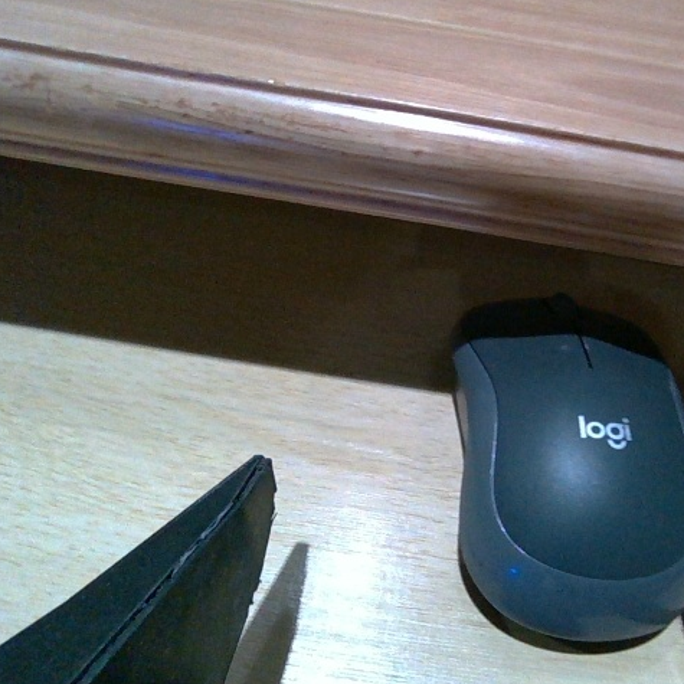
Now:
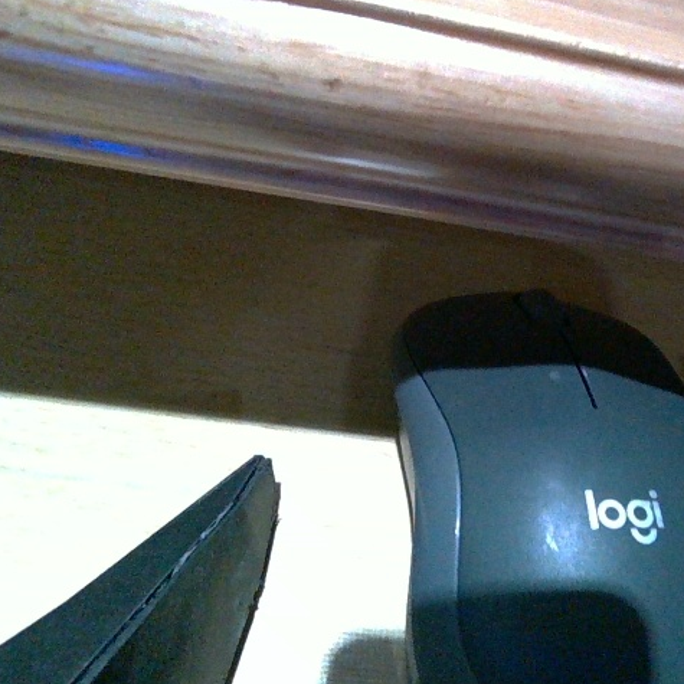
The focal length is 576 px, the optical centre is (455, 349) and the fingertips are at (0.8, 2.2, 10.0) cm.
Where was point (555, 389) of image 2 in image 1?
[562, 359]
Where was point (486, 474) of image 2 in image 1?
[514, 403]
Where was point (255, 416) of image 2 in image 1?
[352, 377]
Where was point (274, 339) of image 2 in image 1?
[365, 324]
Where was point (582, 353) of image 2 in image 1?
[584, 329]
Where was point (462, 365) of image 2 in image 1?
[499, 335]
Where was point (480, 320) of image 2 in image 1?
[516, 311]
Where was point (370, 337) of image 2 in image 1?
[435, 325]
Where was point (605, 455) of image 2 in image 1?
[595, 395]
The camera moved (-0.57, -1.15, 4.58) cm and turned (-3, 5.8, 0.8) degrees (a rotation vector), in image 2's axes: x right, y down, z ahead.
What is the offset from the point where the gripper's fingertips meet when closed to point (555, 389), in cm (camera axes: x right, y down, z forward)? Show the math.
Match in image 1: (562, 359)
Lens distortion: small
With the camera's turn undone = (562, 359) rotated by (3, -5.8, -0.8) degrees = (503, 328)
Disparity in y = 328 - 389 = -61 px
Pixels from centre = 328 - 349 = -21 px
Depth = (focal length * move down - pixels from centre * move ahead) / disparity = (576 * (-1.15) - (-21) * 4.58) / (-61) = (-662.4 - (-96.18)) / (-61) = -566.22 / (-61) = 9.3 cm
Right of the camera = (x - centre x) * depth / focal length = (555 - 455) * 9.3 / 576 = 1.6 cm
Down from the camera = (y - centre y) * depth / focal length = (389 - 349) * 9.3 / 576 = 0.6 cm
Offset = (right, down, depth) - fingertips = (1.6, 0.6, 9.3) - (0.8, 2.2, 10.0) = (0.8, -1.6, -0.7) cm
Would closing now pinch that exact spot? maybe
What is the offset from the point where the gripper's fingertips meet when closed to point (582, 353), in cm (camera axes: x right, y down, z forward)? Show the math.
Match in image 1: (584, 329)
Lens distortion: small
With the camera's turn undone = (584, 329) rotated by (3, -5.8, -0.8) degrees = (524, 298)
Disparity in x = 524 - 582 = -58 px
Pixels from centre = 524 - 455 = 69 px
Depth = (focal length * move right - pixels from centre * move ahead) / disparity = (576 * (-0.57) - 69 * 4.58) / (-58) = (-328.32 - 316.02) / (-58) = -644.34 / (-58) = 11.1 cm
Right of the camera = (x - centre x) * depth / focal length = (582 - 455) * 11.1 / 576 = 2.4 cm
Down from the camera = (y - centre y) * depth / focal length = (353 - 349) * 11.1 / 576 = 0.1 cm
Offset = (right, down, depth) - fingertips = (2.4, 0.1, 11.1) - (0.8, 2.2, 10.0) = (1.6, -2.1, 1.1) cm
Would closing now pinch that exact spot? no
